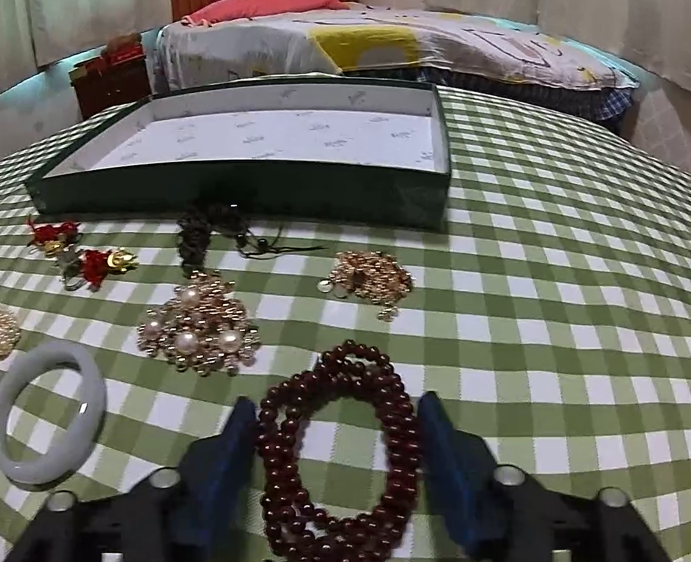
The point at (407, 281) sits 169 mm from the camera.
Measured in 3D, the distance from the point at (329, 484) to the point at (87, 304) is 156 mm.
The distance separating the point at (115, 79) and the point at (466, 237) is roughly 2291 mm.
Taking depth into account, the point at (86, 495) and the point at (407, 281) are 161 mm apart.
The range from the camera to the point at (423, 457) is 105 mm.
Of the point at (466, 237) and the point at (115, 79), the one in front from the camera's view is the point at (466, 237).
In camera coordinates, the point at (329, 484) has a depth of 106 mm.
Seen from the camera, of the point at (86, 495) and the point at (87, 304) the further one is the point at (87, 304).
